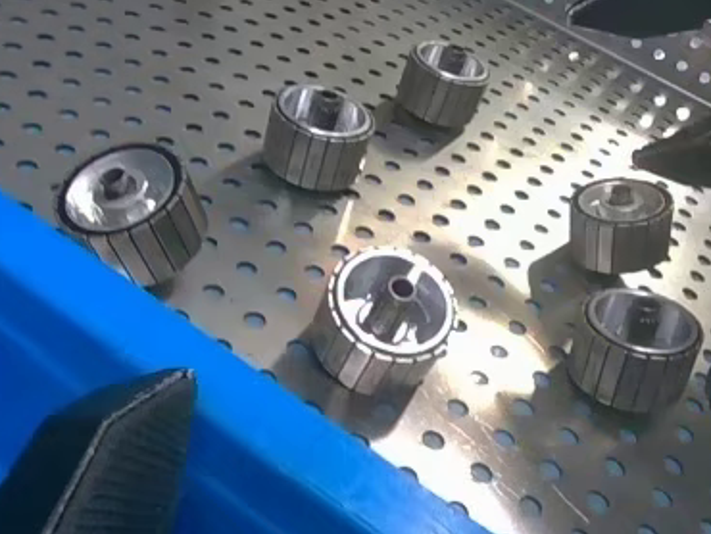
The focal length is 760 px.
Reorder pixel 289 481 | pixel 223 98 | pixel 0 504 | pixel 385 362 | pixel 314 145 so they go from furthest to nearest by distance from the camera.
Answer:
pixel 223 98 > pixel 314 145 > pixel 385 362 > pixel 289 481 > pixel 0 504

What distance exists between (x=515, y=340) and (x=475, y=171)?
0.10 m

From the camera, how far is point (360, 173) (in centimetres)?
29.2

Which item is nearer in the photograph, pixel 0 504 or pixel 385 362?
pixel 0 504

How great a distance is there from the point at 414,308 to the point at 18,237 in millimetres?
109

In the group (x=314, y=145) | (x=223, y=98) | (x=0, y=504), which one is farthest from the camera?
(x=223, y=98)

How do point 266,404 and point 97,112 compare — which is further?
point 97,112

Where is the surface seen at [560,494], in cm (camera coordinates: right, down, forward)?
(5.5, 6.1, 19.7)

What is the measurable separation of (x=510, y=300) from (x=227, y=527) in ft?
0.54

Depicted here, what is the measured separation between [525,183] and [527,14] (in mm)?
199

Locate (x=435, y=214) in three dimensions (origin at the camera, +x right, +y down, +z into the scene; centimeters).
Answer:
(3.0, -2.0, 28.6)

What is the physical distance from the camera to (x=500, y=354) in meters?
0.23

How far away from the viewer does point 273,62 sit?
342 millimetres

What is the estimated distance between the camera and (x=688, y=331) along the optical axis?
0.728 feet

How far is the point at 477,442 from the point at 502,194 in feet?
0.44

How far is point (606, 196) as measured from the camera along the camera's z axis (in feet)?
0.93

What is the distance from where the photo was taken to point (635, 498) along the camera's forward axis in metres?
0.20

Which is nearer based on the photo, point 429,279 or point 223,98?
point 429,279

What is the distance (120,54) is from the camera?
31.2 centimetres

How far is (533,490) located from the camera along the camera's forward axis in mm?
196

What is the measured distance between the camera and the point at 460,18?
43.9 centimetres

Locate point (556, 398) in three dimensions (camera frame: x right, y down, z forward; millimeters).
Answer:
(61, 40, 226)

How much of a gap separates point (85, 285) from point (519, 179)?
0.23 meters
